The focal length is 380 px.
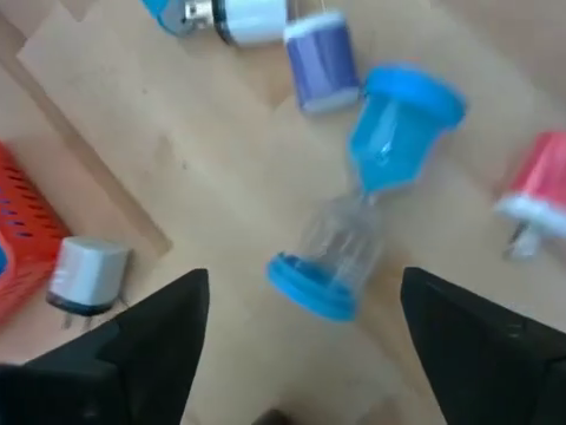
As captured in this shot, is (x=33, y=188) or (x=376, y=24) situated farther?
(x=33, y=188)

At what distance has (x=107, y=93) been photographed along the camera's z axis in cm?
21.6

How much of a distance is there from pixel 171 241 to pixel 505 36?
191 millimetres

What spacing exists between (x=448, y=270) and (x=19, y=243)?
19.8 cm

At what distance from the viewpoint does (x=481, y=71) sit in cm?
17.7

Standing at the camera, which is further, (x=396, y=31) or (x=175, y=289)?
(x=396, y=31)

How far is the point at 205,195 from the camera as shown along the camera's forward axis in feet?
0.669

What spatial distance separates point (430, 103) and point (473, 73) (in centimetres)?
5.2

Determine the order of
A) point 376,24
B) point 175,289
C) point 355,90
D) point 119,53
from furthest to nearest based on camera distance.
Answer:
point 119,53, point 376,24, point 355,90, point 175,289

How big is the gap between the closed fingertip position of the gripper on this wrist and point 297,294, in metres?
0.046

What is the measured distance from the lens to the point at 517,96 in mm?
174

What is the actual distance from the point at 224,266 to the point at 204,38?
0.122 metres

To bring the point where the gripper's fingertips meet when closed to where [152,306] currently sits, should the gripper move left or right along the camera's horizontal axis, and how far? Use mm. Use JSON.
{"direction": "left", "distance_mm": 34}

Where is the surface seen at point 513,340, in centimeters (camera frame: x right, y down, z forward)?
(3.9, 2.2, 6.5)

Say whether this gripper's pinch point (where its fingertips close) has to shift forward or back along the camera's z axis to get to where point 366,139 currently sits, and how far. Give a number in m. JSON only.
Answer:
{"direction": "forward", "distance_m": 0.050}

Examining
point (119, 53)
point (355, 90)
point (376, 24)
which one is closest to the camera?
point (355, 90)

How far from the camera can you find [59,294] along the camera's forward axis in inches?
7.34

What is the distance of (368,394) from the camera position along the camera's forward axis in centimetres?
18.7

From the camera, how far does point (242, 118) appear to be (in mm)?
200

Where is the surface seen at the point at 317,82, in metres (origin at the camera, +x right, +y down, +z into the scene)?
(0.015, -0.056, 0.164)

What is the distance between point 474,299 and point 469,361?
0.014 meters

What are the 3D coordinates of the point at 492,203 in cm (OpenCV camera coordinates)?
(9.5, -0.4, 17.6)

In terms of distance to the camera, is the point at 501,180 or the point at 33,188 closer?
the point at 501,180

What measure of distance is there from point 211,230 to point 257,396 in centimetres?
9.0

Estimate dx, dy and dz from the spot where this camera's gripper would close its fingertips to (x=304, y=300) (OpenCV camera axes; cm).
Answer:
(0.1, 1.5, 4.3)

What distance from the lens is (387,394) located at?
18.5 centimetres

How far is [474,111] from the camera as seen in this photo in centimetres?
17.7
